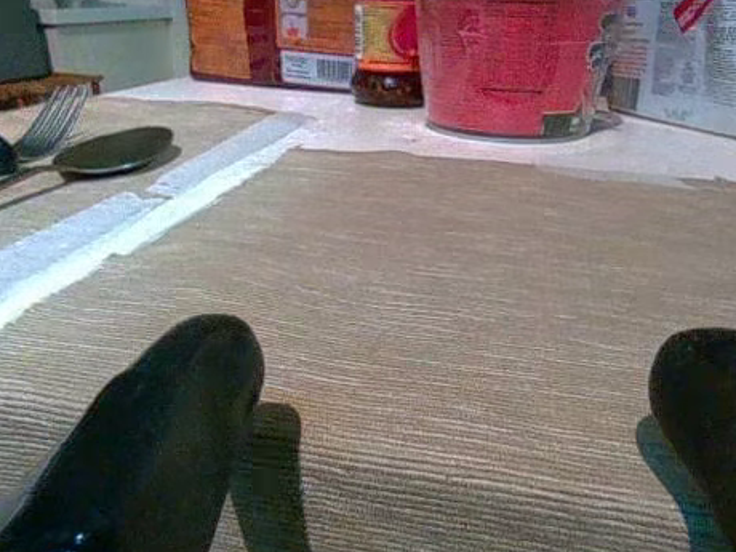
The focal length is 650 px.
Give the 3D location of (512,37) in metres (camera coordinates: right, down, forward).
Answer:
(0.075, -0.123, 0.338)

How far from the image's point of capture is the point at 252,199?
252 mm

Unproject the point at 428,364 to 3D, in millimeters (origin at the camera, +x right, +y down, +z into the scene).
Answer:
(13, 19, 138)

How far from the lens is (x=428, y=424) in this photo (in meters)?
0.12

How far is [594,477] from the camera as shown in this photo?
0.10m

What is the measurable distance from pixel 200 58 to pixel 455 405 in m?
0.51

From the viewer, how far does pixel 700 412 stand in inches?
3.37

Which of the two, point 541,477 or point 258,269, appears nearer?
point 541,477

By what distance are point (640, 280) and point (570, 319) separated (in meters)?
0.04

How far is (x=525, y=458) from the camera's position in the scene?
11.0cm

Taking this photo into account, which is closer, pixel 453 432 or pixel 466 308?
pixel 453 432

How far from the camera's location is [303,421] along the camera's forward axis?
120 millimetres

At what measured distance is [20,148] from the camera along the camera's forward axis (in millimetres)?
314

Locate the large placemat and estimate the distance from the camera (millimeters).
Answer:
[504,348], 144 millimeters

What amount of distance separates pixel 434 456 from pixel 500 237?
0.12 m

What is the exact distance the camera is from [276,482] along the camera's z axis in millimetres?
111

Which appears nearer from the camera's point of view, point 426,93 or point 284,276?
point 284,276

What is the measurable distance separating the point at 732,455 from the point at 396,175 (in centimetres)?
22.1
